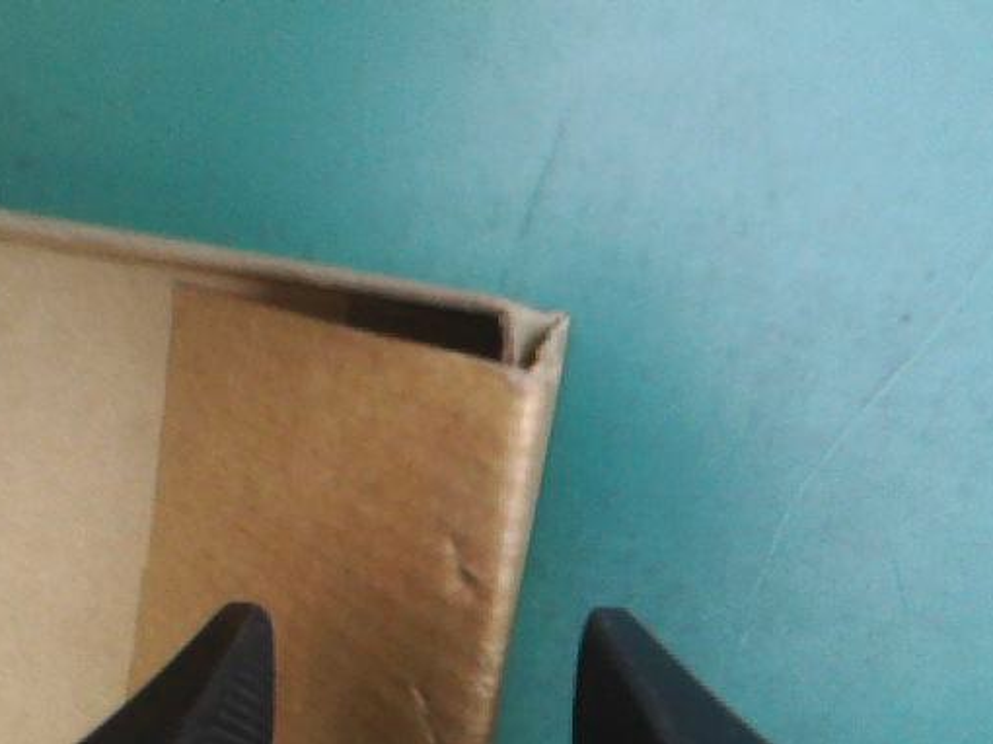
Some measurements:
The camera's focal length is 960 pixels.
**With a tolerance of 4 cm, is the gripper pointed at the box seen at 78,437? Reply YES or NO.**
NO

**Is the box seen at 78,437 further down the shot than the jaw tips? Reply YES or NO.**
NO.

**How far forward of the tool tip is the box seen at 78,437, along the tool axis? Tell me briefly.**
11.0 cm ahead.

